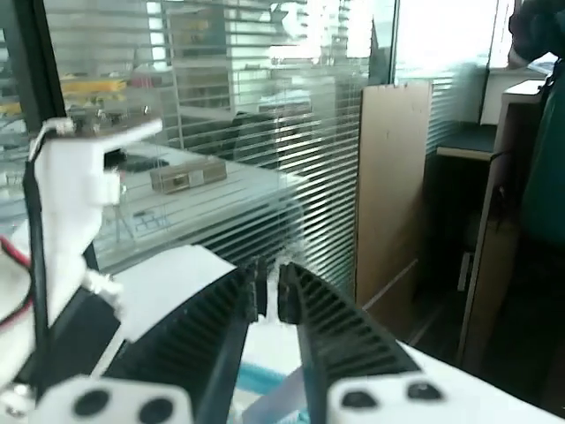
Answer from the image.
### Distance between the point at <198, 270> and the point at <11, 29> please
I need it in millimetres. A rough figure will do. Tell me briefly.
Roughly 424 mm.

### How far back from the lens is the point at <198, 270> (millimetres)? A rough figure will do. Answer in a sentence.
It's roughly 656 mm from the lens.

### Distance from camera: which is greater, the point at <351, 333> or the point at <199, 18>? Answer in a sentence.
It's the point at <199, 18>.

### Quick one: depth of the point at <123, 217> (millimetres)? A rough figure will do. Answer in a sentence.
It's 736 mm away.

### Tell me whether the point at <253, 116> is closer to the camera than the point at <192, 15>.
No.

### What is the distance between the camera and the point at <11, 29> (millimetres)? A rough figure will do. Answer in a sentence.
I'd say 521 mm.

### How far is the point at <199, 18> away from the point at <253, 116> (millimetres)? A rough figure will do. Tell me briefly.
About 229 mm apart.

